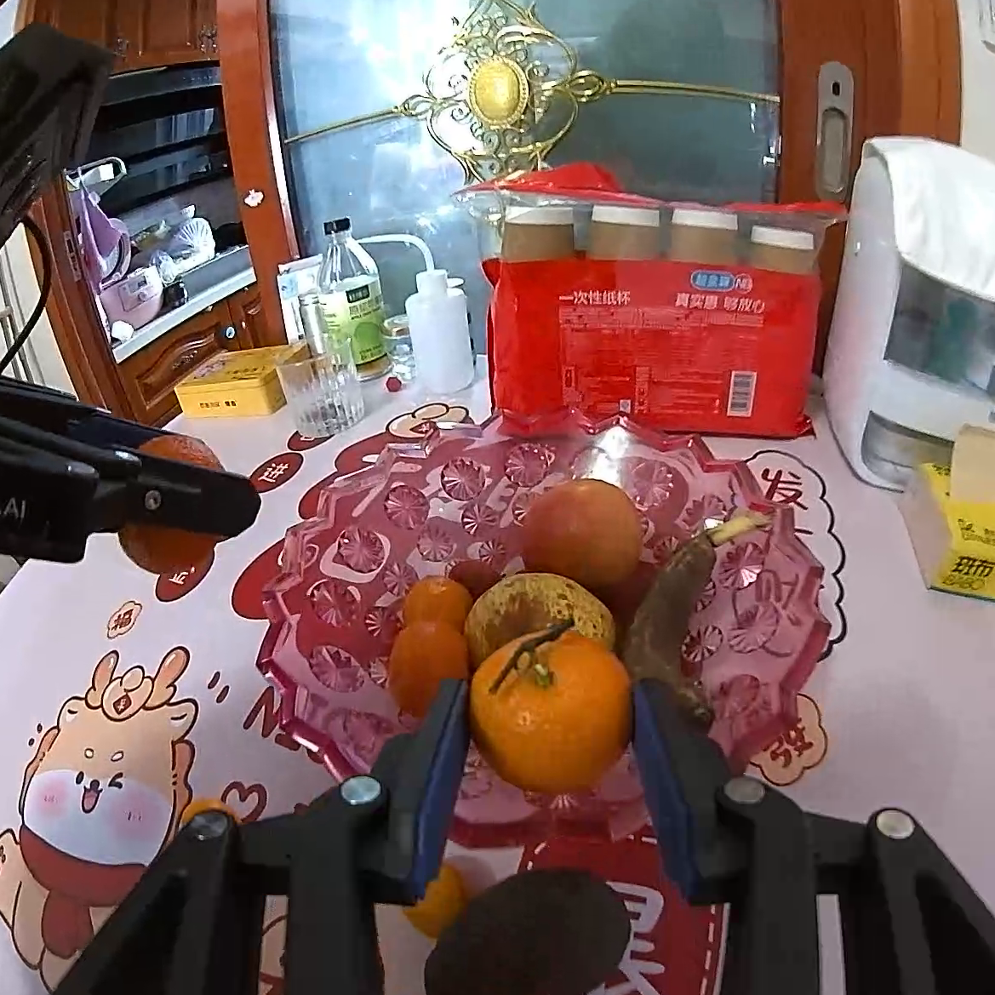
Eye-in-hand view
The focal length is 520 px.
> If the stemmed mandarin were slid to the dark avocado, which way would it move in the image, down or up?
Down.
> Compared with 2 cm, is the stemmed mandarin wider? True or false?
True.
